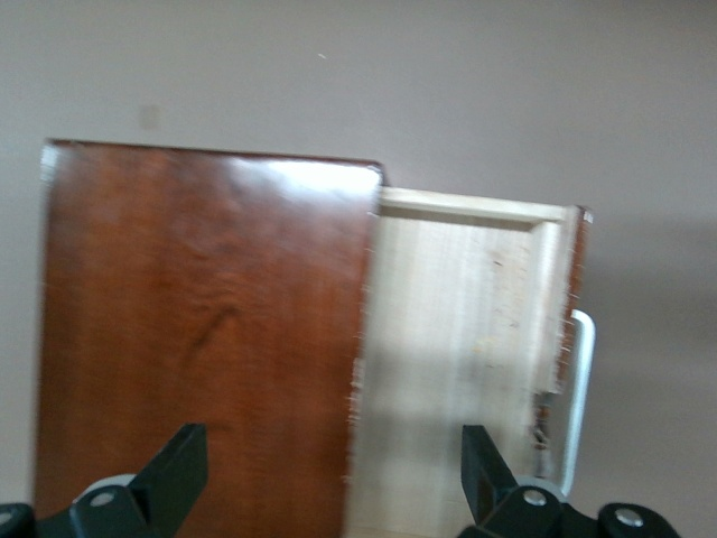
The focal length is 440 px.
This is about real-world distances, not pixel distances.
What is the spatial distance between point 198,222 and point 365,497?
11.41 inches

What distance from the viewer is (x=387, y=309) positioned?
396 millimetres

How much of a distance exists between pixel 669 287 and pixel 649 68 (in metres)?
0.241

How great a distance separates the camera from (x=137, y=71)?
0.537 meters

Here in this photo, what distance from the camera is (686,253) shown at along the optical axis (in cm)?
47.5

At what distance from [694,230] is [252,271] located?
473mm

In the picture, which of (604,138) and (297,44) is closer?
(604,138)

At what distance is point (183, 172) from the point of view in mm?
320

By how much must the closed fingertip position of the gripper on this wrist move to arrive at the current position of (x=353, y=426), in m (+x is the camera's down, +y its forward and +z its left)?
(0.049, 0.152, -0.004)

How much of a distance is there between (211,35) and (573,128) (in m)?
0.440

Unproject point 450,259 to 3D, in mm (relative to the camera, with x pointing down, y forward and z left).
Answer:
(-13, 389, -79)

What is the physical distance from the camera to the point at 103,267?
0.331 meters

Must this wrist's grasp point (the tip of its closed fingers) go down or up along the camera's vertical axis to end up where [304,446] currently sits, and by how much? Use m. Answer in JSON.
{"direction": "down", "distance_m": 0.066}

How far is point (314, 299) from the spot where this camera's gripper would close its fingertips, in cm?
15.7

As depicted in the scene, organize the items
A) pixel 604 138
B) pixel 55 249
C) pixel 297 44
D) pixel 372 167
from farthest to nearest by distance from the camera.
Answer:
pixel 297 44
pixel 604 138
pixel 55 249
pixel 372 167

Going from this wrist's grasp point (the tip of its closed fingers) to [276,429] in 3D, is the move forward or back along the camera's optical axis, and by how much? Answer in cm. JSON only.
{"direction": "forward", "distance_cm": 15.8}

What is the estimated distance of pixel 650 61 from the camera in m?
0.470

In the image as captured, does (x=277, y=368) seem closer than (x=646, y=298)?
Yes

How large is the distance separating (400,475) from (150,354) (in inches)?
9.67

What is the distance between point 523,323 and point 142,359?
1.020 ft

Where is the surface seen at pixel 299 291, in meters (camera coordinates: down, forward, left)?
(0.013, 0.314, 0.045)

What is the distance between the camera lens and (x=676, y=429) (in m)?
0.487

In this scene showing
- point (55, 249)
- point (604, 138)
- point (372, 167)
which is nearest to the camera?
point (372, 167)

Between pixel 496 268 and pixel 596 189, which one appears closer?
pixel 496 268

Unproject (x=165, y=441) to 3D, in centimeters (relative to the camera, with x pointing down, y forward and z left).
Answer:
(12.9, 33.3, 15.2)

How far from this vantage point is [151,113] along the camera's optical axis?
1.767ft

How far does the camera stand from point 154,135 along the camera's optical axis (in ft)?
1.771
